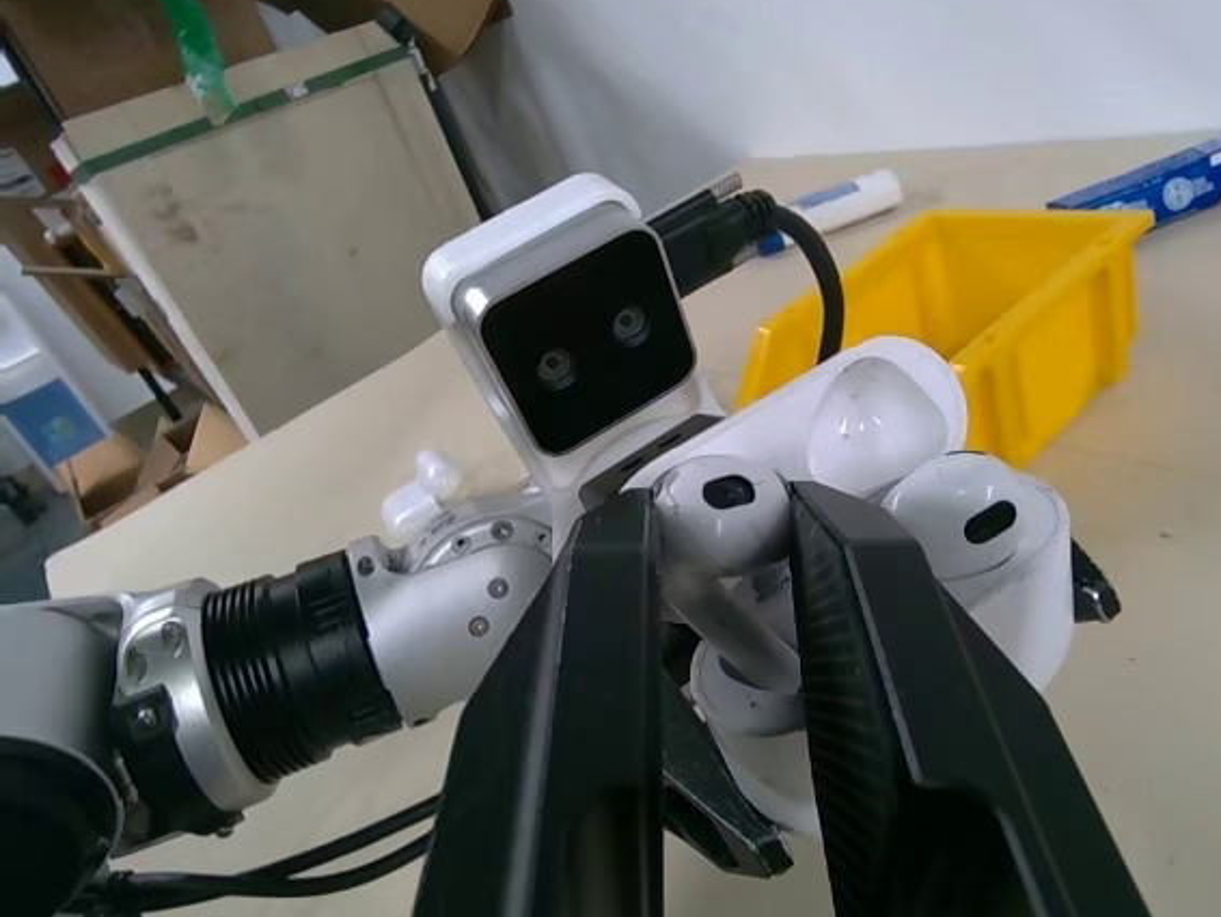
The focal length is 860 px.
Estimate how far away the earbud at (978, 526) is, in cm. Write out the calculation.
Actual size ≈ 1.6 cm
Edge pixels: (931, 461), (1004, 562)
Size in the image = √((1004 - 931)² + (562 - 461)²) = 125 px
Distance from the camera = focal length × actual size / size in the image = 860 × 1.6 / 125 = 11.0 cm
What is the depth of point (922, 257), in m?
0.447
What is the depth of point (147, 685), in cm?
21.4
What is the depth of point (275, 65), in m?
1.007
